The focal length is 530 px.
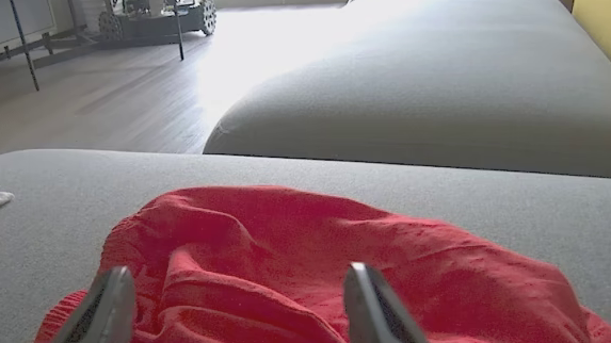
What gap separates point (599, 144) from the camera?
1.970 ft

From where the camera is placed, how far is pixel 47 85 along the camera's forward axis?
220.9 centimetres

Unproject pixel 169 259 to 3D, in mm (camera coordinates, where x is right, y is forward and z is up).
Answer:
(-74, 280, -48)

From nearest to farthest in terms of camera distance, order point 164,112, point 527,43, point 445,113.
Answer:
point 445,113, point 527,43, point 164,112

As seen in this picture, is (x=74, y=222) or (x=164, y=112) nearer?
(x=74, y=222)

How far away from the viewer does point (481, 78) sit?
2.401 ft

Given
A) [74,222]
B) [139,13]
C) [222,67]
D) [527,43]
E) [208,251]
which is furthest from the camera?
[139,13]

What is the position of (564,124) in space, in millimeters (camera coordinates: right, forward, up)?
(279, 620, 50)

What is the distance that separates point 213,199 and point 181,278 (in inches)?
3.43

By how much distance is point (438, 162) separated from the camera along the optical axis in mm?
630

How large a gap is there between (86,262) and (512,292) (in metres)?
0.256

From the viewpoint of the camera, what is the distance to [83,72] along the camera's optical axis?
2334 mm

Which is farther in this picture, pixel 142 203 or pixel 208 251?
pixel 142 203

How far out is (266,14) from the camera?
3.180 m

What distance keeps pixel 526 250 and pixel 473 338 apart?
13.2 cm

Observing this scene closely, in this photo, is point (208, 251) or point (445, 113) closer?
point (208, 251)

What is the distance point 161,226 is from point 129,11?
113.59 inches

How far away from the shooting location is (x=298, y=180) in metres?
0.439

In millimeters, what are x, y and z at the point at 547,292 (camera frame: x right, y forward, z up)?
(96, 225, -49)

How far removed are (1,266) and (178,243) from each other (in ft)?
0.504

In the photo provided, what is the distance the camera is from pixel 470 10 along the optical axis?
3.709 feet

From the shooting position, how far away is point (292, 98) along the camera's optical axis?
72.6 cm

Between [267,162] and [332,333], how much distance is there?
0.949ft
